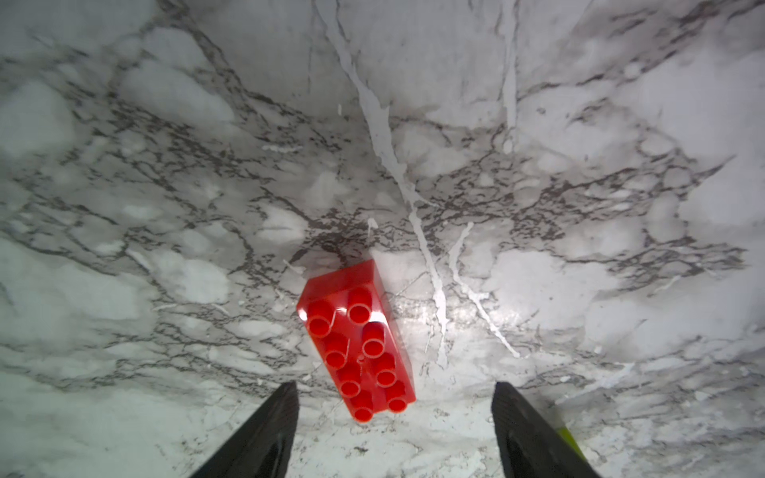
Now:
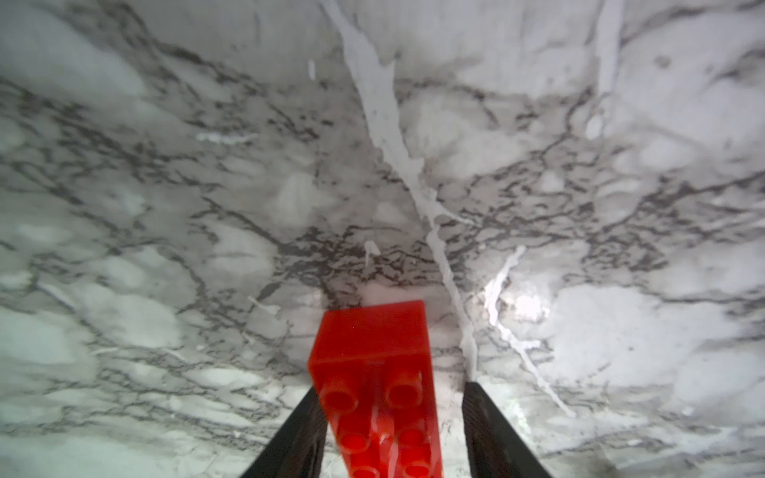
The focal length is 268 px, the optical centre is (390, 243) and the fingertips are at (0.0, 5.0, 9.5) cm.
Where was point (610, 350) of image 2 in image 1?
[537, 300]
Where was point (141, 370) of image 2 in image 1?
[191, 323]
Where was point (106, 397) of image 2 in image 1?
[157, 349]
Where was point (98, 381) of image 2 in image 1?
[154, 334]
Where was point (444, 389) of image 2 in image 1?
[422, 335]
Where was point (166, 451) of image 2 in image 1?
[197, 401]
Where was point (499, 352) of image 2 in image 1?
[461, 302]
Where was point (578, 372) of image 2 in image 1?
[517, 318]
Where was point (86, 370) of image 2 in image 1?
[146, 324]
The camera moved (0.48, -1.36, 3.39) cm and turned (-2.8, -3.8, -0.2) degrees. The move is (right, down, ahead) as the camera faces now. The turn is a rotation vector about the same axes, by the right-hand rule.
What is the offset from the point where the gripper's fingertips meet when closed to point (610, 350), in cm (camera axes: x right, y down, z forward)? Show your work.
Same point in image 1: (537, 300)
Lens distortion: small
Without the rotation = (537, 300) rotated by (2.8, 3.8, 0.2) degrees = (559, 289)
Parallax in y = 289 − 350 = -61 px
Pixels from centre = 289 − 243 = 46 px
Depth = (focal length × move down − pixels from centre × move ahead) / parallax = (268 × (-1.36) − 46 × 3.39) / (-61) = (-364.48 − 155.94) / (-61) = -520.42 / (-61) = 8.5 cm
Right of the camera ≈ 7.0 cm
Down from the camera ≈ 3.2 cm
Offset = (right, down, depth) − fingertips = (7.0, 3.2, 8.5) − (0.0, 5.0, 9.5) = (7.0, -1.8, -1.0) cm
Between the fingers? no
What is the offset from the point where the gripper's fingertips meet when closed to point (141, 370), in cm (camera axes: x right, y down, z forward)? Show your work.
Same point in image 1: (191, 323)
Lens distortion: small
Without the rotation = (191, 323) rotated by (2.8, 3.8, 0.2) degrees = (219, 305)
Parallax in x = 219 − 141 = 78 px
Pixels from centre = 219 − 390 = -171 px
Depth = (focal length × move right − pixels from centre × move ahead) / parallax = (268 × 0.48 − (-171) × 3.39) / 78 = (128.64 − (-579.69)) / 78 = 708.33 / 78 = 9.1 cm
Right of the camera ≈ -8.5 cm
Down from the camera ≈ 4.0 cm
Offset = (right, down, depth) − fingertips = (-8.5, 4.0, 9.1) − (0.0, 5.0, 9.5) = (-8.5, -1.0, -0.4) cm
Between the fingers? no
